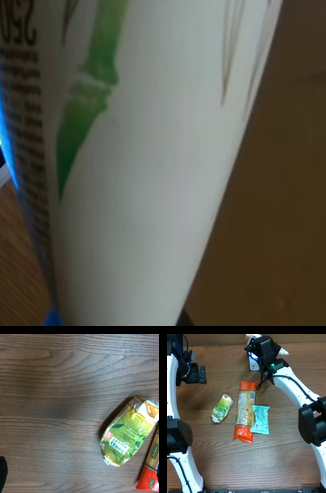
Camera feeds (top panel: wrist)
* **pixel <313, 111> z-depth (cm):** 20
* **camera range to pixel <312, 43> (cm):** 18
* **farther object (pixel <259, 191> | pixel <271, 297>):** pixel <271, 297>
